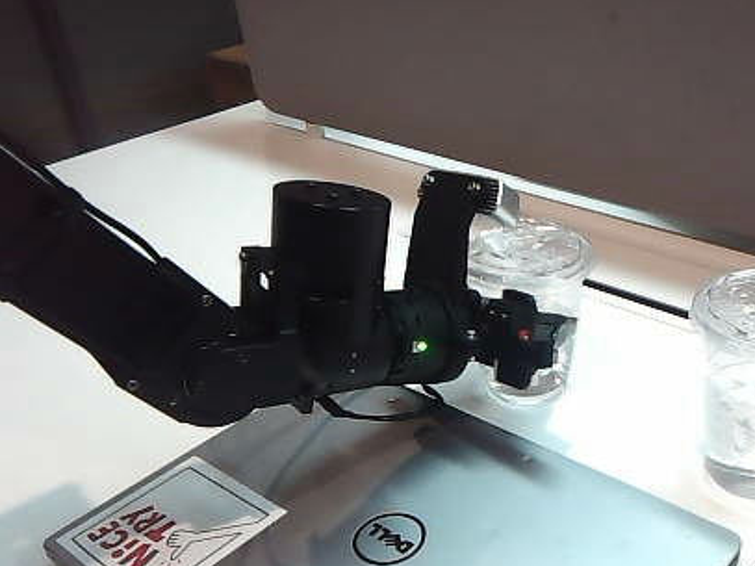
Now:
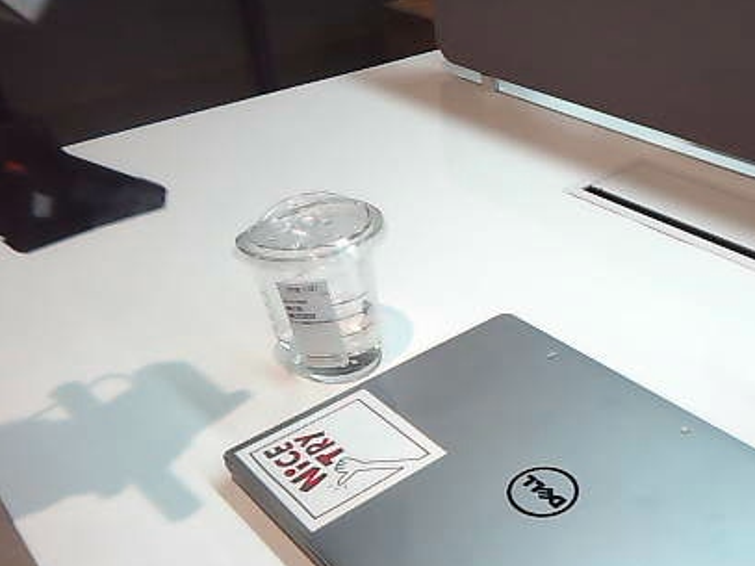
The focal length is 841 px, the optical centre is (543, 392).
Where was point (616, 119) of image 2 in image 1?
[444, 159]
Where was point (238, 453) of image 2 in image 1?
[59, 540]
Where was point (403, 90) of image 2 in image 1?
[224, 142]
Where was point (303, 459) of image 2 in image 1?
[131, 537]
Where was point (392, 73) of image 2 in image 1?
[213, 126]
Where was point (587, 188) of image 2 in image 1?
hidden
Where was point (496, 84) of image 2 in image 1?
[321, 131]
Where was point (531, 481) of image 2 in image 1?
[377, 530]
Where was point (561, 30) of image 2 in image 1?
[379, 76]
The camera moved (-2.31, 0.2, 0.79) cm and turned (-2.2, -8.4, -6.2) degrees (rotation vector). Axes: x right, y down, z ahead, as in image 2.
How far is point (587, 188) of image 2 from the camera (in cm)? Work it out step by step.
Match in image 1: hidden, so can't triangulate
Depth by eye ≈ 85.4 cm
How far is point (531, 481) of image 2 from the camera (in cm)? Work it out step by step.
Match in image 1: (377, 530)
Lens distortion: small
Without the rotation = (377, 530) rotated by (2.2, 8.4, 6.2) degrees = (491, 483)
Shift in x = 491 - 531 = -40 px
Pixels from centre = 491 - 543 = -52 px
Depth = (focal length * move right - pixels from centre * move ahead) / shift = (841 * (-2.31) - (-52) * 0.79) / (-40) = (-1942.71 - (-41.08)) / (-40) = -1901.63 / (-40) = 47.5 cm
